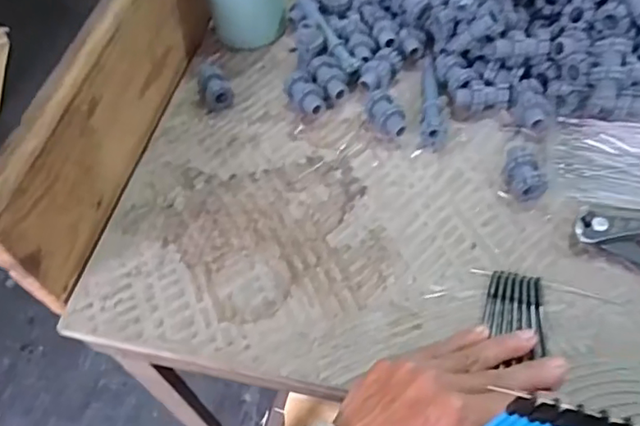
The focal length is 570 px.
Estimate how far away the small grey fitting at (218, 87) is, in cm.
47.2
